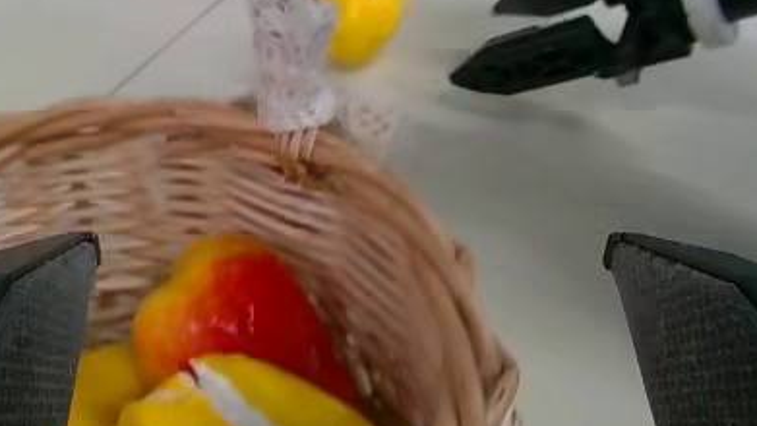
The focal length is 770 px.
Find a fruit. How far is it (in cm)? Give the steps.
Position in the image: (231, 299)
Edges: (142, 304), (323, 322)
Size in the image = √((323 − 142)² + (322 − 304)²) = 182 px
Real size ≈ 5.2 cm
Distance = focal length × real size / size in the image = 770 × 5.2 / 182 = 22.0 cm
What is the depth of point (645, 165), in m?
0.336
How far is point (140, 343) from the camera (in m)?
0.214
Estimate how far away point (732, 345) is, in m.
0.076
